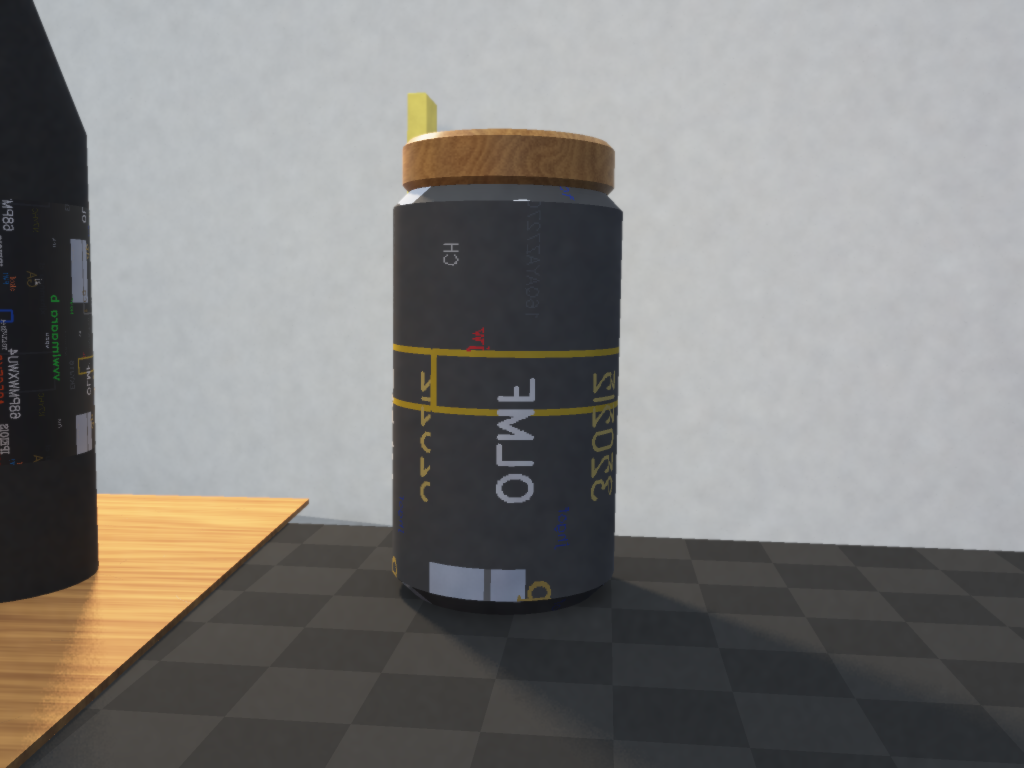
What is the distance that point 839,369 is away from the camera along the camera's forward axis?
10.426 ft

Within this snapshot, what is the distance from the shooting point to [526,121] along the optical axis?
136.51 inches

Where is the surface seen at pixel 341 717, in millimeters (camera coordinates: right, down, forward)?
(-37, 73, 211)

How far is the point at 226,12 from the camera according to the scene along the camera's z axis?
385.0cm

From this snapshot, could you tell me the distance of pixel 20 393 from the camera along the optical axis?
27.5cm

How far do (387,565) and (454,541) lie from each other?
2.44 inches

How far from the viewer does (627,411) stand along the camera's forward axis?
343.4cm

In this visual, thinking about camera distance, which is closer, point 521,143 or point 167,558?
point 521,143

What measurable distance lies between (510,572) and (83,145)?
18.3 cm

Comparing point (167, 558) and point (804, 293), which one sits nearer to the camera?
point (167, 558)

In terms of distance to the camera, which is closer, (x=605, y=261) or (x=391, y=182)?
(x=605, y=261)

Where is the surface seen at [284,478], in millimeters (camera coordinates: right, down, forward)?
(-935, 388, 3948)

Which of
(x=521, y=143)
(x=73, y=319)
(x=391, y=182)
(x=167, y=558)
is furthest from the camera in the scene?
(x=391, y=182)

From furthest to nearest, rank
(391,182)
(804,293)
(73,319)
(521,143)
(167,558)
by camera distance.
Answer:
1. (391,182)
2. (804,293)
3. (167,558)
4. (73,319)
5. (521,143)

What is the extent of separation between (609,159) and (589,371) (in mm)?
63

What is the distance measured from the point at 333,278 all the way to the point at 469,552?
3615 millimetres

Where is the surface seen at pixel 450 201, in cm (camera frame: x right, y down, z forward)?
(-1.7, -5.0, 26.6)

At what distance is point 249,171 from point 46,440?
3.814m

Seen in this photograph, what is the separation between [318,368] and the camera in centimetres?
384.9

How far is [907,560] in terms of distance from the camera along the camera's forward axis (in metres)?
0.343

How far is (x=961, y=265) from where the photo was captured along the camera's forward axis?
302.7 cm

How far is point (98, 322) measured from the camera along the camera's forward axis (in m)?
4.203

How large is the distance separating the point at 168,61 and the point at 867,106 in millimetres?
2740
